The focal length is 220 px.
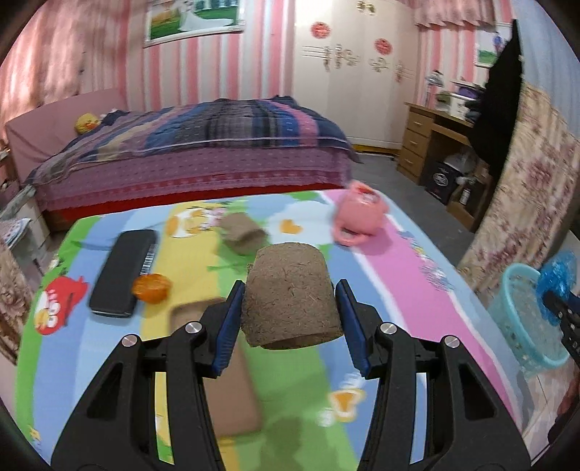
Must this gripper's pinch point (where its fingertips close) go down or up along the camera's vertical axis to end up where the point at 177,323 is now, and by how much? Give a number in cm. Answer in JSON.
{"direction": "down", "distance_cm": 6.6}

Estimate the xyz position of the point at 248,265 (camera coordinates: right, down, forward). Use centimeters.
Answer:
(-5.4, 4.6, 28.6)

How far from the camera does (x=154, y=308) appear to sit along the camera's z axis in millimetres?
219

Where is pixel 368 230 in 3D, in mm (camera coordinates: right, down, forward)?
(118, 1, 326)

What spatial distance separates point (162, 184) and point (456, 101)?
7.876ft

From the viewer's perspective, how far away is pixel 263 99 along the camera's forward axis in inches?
93.18

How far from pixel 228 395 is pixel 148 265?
203 mm

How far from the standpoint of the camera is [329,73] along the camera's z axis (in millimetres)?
1900

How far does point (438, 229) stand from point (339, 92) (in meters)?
1.726

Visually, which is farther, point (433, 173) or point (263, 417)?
point (433, 173)

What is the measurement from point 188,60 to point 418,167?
9.479 feet

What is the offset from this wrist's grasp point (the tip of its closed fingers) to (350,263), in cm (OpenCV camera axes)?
(8.3, 1.1, 16.6)

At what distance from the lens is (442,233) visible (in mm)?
1234

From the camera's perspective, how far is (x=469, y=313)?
0.220 m

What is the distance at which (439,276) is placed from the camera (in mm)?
272

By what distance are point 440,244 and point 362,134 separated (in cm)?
172.8

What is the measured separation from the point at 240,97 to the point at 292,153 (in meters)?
2.055

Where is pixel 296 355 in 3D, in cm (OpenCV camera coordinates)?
(0.7, 12.1, 19.3)

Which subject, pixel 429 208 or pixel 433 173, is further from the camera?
pixel 433 173

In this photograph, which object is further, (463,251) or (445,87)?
(445,87)

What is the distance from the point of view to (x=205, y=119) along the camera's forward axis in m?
0.980

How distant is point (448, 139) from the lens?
151.6 cm

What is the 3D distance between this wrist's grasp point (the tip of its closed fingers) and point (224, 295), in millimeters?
145

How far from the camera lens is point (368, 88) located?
2.035 meters

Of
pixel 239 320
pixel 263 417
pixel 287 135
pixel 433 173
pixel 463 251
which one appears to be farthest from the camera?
pixel 433 173

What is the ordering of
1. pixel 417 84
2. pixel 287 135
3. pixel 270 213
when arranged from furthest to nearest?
pixel 417 84, pixel 287 135, pixel 270 213

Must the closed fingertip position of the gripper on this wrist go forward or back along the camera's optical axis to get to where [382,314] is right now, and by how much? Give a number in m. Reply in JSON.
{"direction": "forward", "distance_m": 0.101}
